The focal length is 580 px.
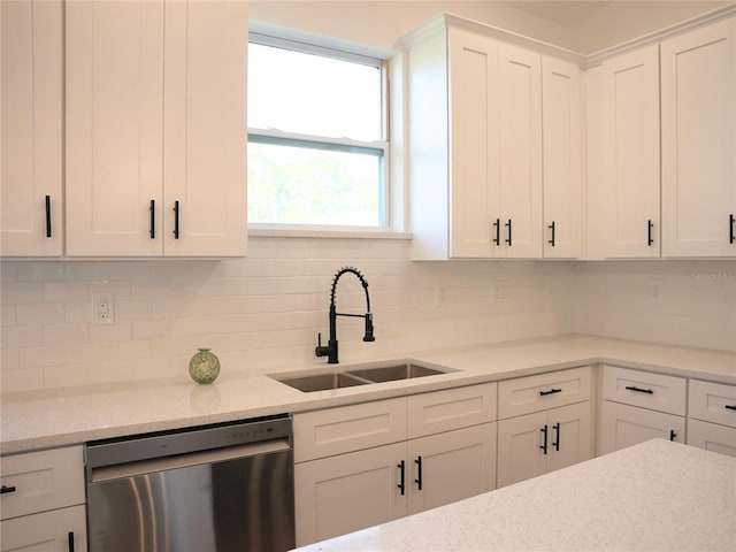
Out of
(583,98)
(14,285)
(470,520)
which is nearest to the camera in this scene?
(470,520)

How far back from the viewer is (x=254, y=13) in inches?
105

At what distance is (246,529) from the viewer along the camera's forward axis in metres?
1.93

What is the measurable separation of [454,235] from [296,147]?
0.90 metres

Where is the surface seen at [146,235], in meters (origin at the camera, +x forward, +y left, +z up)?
(2.05, 0.78, 0.14)

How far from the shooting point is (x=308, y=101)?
2938 millimetres

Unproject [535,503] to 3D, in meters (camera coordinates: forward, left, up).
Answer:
(1.13, -0.33, -0.45)

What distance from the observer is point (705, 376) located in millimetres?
2559

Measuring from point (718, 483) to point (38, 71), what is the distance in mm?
2202

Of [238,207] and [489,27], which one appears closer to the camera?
[238,207]

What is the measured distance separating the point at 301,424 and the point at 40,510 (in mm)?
817

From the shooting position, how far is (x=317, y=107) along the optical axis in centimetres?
296

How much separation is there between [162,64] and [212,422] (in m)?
1.27

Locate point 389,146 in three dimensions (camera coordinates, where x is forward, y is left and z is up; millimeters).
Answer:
(3174, -117, 710)

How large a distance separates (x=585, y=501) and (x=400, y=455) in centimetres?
122

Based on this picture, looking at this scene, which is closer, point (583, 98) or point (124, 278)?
point (124, 278)

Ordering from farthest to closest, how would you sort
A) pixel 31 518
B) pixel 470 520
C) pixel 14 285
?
pixel 14 285 > pixel 31 518 > pixel 470 520

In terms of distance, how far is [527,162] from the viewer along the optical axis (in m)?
3.10

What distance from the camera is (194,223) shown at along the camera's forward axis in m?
2.14

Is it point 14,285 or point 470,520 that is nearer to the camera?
point 470,520

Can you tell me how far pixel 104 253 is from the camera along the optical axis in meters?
1.98

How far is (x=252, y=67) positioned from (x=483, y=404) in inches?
75.1

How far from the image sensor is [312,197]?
2.92 metres
